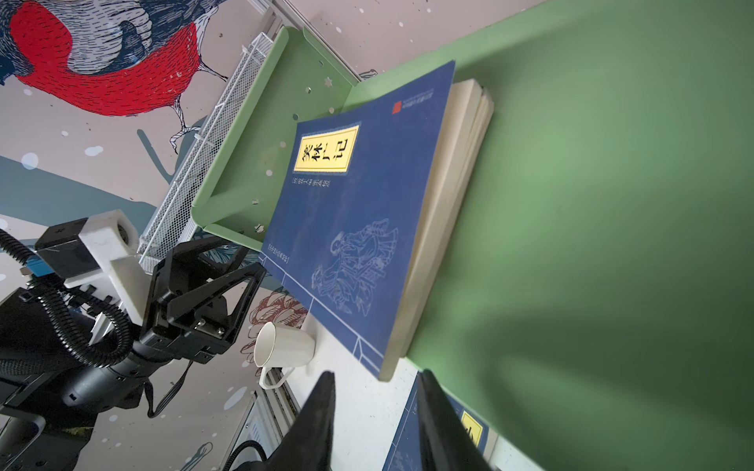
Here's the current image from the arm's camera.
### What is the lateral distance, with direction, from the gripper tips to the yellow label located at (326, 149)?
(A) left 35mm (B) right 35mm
(A) left 35mm

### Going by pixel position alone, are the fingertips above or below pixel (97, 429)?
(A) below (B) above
(B) above

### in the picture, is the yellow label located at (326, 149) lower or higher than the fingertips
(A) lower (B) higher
(B) higher

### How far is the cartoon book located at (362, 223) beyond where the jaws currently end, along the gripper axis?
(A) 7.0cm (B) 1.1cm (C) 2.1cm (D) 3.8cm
(A) 7.0cm

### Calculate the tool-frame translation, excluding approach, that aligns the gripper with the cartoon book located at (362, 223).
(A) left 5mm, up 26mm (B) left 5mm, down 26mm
(A) left 5mm, up 26mm

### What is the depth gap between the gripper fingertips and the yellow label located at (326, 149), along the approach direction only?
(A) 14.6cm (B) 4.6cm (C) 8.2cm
(A) 14.6cm

